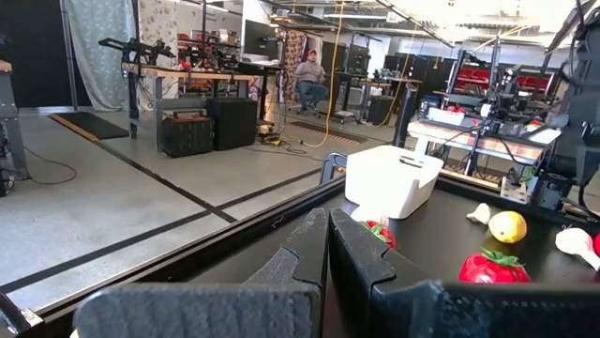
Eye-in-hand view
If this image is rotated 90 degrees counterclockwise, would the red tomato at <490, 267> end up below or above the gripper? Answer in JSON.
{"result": "above"}
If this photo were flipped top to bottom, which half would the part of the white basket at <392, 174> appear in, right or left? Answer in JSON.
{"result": "right"}
